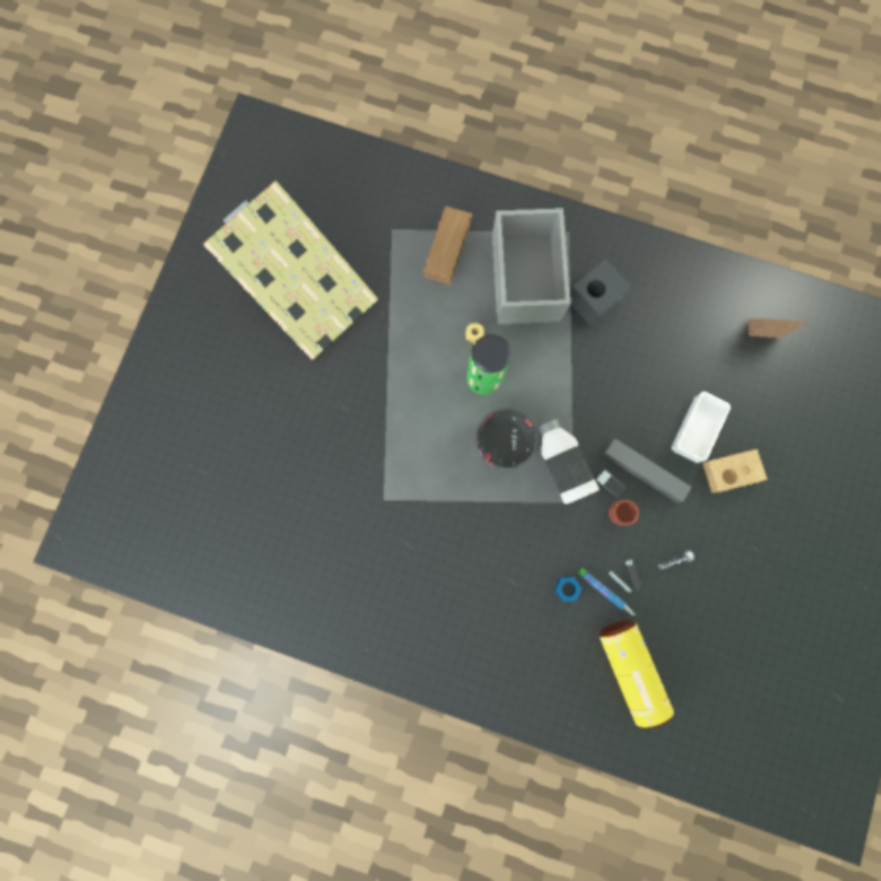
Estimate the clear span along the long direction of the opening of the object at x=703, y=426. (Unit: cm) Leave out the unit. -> 9.1
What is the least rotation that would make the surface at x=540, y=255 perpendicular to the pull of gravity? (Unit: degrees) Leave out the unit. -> 0
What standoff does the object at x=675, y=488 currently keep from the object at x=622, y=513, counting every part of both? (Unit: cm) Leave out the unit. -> 4.1
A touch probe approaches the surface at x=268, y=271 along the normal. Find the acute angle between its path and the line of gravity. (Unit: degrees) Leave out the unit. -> 24
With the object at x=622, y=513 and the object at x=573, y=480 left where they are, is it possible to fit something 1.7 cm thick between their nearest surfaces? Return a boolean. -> True
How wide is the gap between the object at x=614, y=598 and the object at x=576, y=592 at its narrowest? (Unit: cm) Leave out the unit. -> 1.0
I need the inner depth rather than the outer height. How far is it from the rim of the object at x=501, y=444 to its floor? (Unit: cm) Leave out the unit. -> 2.6
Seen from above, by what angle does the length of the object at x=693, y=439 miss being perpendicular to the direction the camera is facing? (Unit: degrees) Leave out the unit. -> 63
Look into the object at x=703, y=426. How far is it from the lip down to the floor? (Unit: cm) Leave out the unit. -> 2.0
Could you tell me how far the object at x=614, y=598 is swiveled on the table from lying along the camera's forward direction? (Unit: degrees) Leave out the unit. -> 50
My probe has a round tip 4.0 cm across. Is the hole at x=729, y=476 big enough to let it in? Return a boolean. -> False
